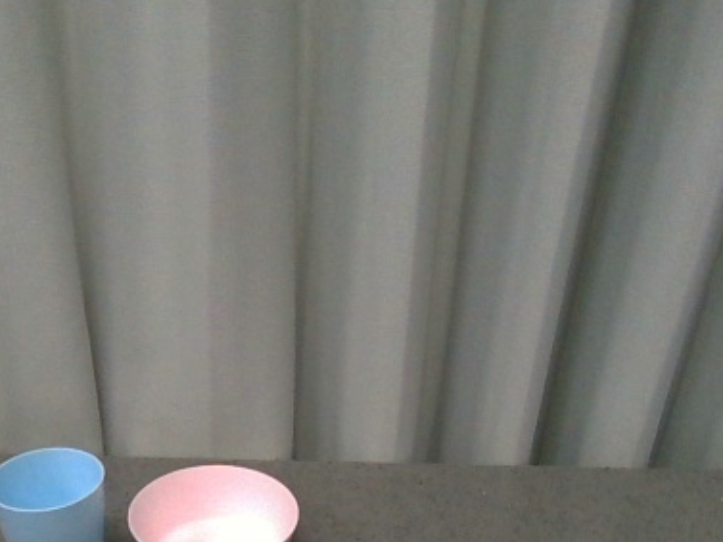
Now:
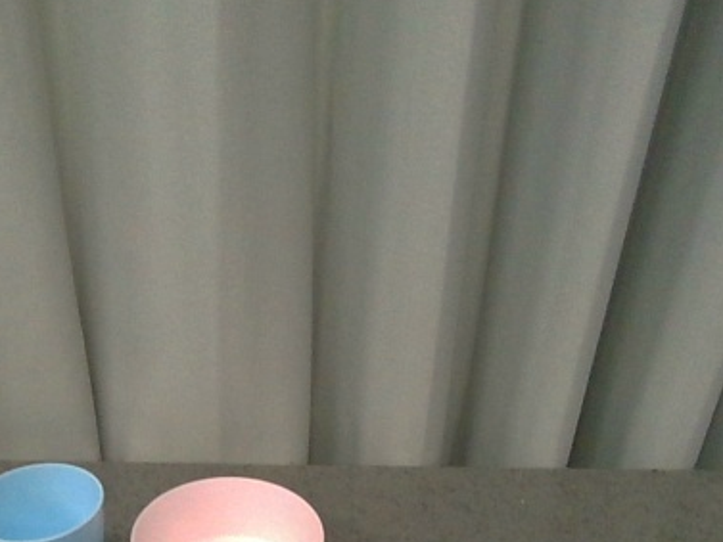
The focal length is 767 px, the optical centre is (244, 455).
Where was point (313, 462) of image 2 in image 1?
[296, 458]
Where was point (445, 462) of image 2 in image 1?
[417, 457]
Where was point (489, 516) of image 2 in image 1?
[454, 504]
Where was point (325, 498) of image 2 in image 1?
[305, 488]
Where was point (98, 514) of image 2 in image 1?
[100, 490]
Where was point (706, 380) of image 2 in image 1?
[652, 384]
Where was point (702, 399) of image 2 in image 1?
[649, 402]
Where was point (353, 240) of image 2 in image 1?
[331, 256]
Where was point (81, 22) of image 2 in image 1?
[91, 65]
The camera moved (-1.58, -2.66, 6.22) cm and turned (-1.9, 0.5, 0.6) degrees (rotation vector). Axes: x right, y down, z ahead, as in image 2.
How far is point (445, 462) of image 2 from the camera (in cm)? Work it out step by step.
In image 1: (417, 457)
Lens distortion: small
With the camera's turn undone = (417, 457) rotated by (1.9, -0.5, -0.6) degrees = (410, 430)
Shift in x = 410 − 445 = -35 px
Pixels from centre = 410 − 244 = 166 px
Depth = (focal length × move right − pixels from centre × move ahead) / shift = (767 × (-1.58) − 166 × 6.22) / (-35) = (-1211.86 − 1032.52) / (-35) = -2244.38 / (-35) = 64.1 cm
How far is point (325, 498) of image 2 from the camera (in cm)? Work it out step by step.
In image 1: (305, 488)
Lens distortion: small
With the camera's turn undone = (305, 488) rotated by (1.9, -0.5, -0.6) degrees = (298, 462)
Shift in y = 462 − 498 = -36 px
Pixels from centre = 462 − 455 = 7 px
Depth = (focal length × move down − pixels from centre × move ahead) / shift = (767 × (-2.66) − 7 × 6.22) / (-36) = (-2040.22 − 43.54) / (-36) = -2083.76 / (-36) = 57.9 cm
